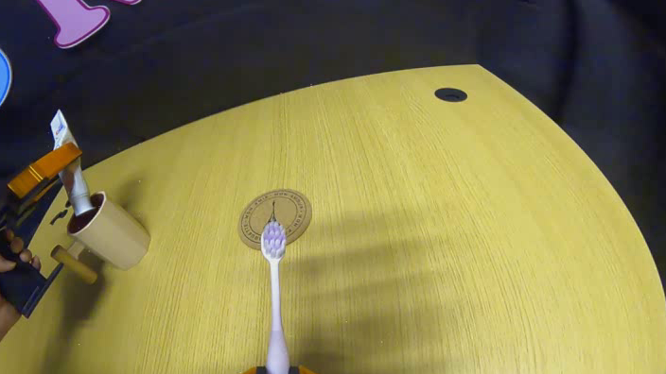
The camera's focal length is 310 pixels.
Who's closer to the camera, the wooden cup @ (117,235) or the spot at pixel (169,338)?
spot at pixel (169,338)
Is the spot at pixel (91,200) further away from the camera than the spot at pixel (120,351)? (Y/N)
Y.
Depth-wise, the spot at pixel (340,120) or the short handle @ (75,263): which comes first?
short handle @ (75,263)
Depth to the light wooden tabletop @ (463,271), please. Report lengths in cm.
26.3
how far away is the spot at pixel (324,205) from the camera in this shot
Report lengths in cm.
35.9
